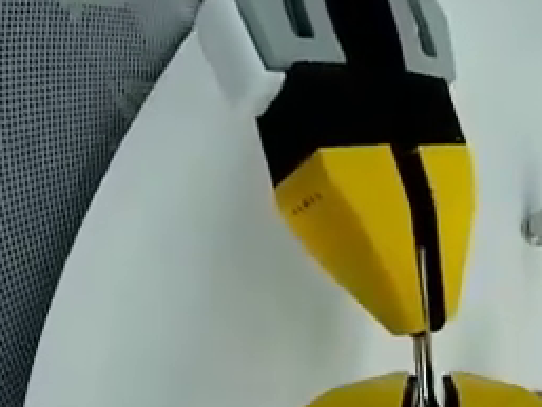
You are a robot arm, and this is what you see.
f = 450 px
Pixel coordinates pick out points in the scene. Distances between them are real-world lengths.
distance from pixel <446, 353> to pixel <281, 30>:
6.4 in
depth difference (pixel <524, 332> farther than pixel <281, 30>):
3.6 in
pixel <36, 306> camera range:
9.6 in
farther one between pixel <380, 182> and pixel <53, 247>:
pixel <53, 247>
